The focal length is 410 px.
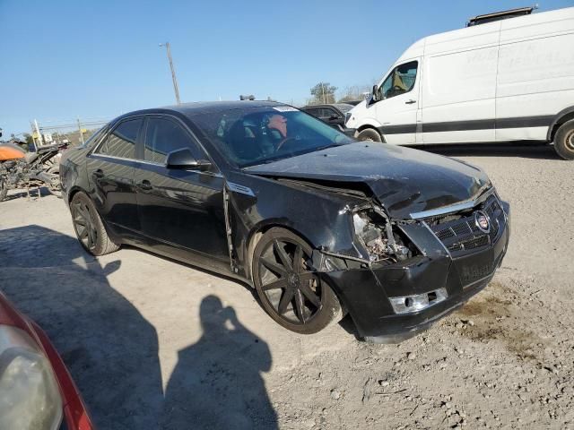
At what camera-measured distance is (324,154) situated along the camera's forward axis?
3363 mm

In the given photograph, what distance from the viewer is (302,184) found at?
276 centimetres

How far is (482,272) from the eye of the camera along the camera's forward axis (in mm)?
2543

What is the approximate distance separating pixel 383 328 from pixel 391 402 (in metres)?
0.40

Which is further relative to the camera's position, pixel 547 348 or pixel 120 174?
pixel 120 174

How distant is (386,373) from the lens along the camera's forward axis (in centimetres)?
248

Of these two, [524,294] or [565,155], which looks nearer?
[524,294]

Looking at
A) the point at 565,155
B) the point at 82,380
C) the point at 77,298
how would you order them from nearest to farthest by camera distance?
the point at 82,380 → the point at 77,298 → the point at 565,155

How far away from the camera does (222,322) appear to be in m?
3.23

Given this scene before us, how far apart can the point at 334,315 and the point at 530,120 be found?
269 inches

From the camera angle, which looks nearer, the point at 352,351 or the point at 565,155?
the point at 352,351

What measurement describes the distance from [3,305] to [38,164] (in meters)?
9.79

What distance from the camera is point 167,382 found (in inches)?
101

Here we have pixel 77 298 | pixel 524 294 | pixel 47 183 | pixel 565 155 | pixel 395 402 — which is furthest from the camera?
pixel 47 183

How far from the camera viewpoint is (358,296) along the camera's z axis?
244cm

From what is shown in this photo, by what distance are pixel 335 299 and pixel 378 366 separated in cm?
48

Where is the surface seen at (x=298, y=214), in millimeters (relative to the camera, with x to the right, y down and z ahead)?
(72, -3, 2629)

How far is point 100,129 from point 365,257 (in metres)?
3.89

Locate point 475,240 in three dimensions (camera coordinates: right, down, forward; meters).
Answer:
(1.15, 0.16, 2.51)

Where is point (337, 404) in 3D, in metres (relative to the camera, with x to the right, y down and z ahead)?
(0.28, 1.05, 2.28)

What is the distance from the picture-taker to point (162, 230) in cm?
373

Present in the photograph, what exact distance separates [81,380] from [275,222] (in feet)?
5.33

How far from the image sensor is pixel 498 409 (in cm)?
211
